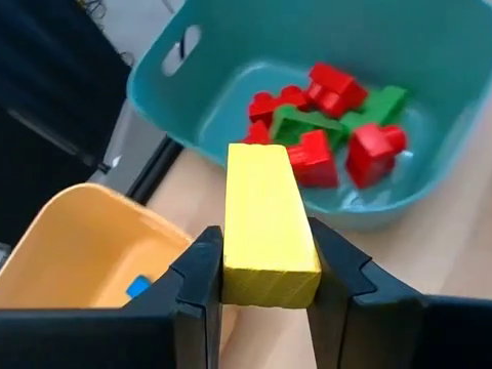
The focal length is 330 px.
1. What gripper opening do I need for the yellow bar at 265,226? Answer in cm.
around 2.3cm
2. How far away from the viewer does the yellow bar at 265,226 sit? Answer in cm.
around 9.0cm
